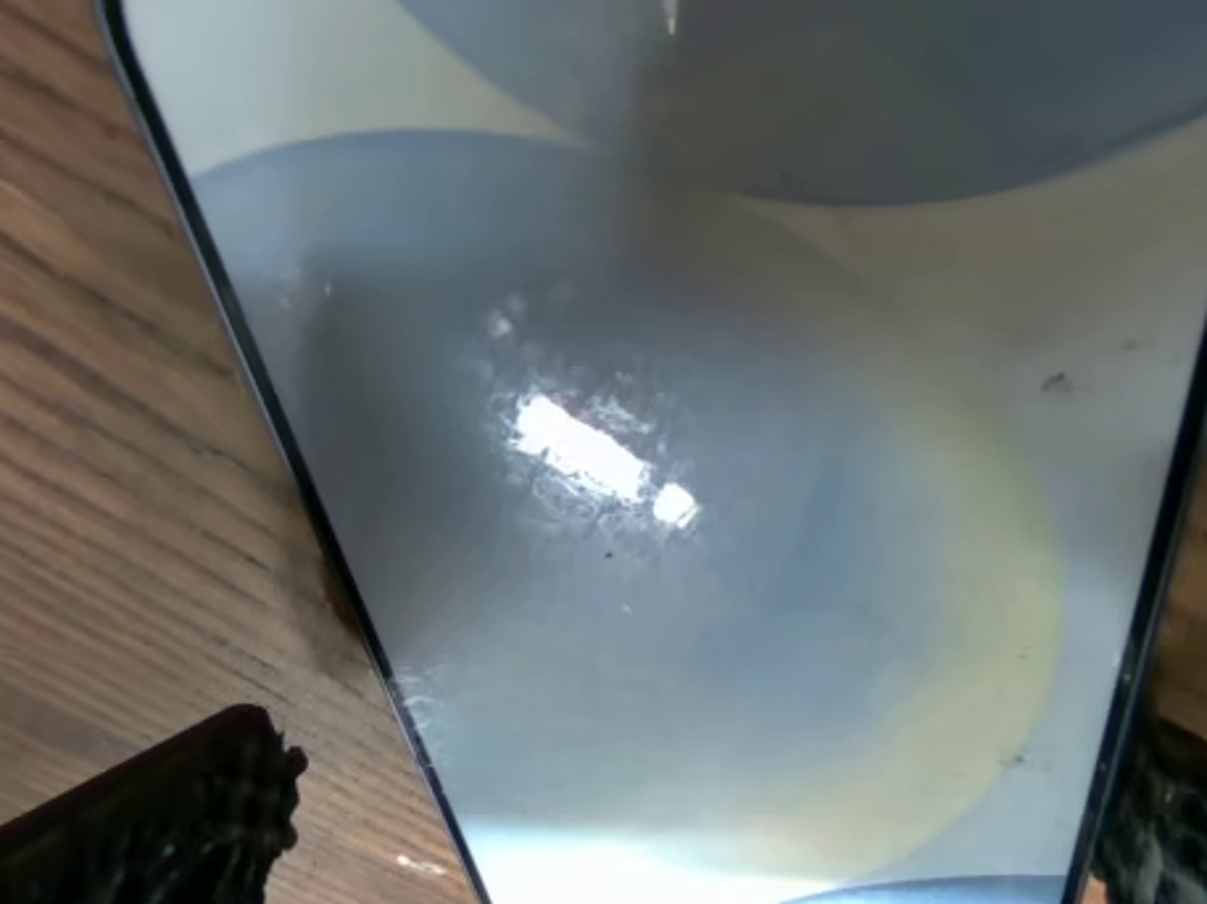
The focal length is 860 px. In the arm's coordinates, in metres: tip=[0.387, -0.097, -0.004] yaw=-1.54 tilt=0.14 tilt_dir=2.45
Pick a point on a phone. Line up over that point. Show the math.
Phone: at (728, 264)
Going straight down, the gripper lands at: (689, 750)
Error right in the picture ≈ 0.003 m
Error up in the picture ≈ 0.058 m
Picture right, in the arm's axes = (cos(yaw), sin(yaw)) = (cos(-1.54), sin(-1.54)) = (0.031, -1.000)
Picture up, in the arm's axes = (-sin(yaw), cos(yaw)) = (1.000, 0.031)
Move = error right * picture right + error up * picture up = 0.003 * (0.031, -1.000) + 0.058 * (1.000, 0.031) = (0.058, -0.001) m
Goal = tip + move = (0.387, -0.097) + (0.058, -0.001) = (0.445, -0.098) m
Distance to move = sqrt(0.058^2 + (-0.001)^2) = 0.058 m
Lined up already (within 0.02 m)? 0.058 >= 0.02, so no
